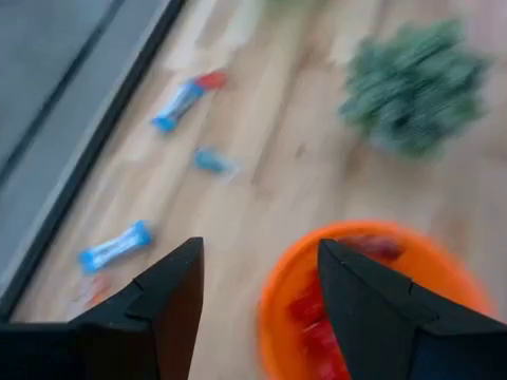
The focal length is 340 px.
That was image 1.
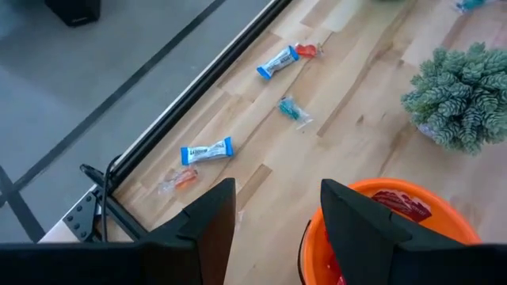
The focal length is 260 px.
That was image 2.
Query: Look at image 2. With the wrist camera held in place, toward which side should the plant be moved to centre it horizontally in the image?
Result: left
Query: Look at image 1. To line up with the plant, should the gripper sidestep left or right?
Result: right
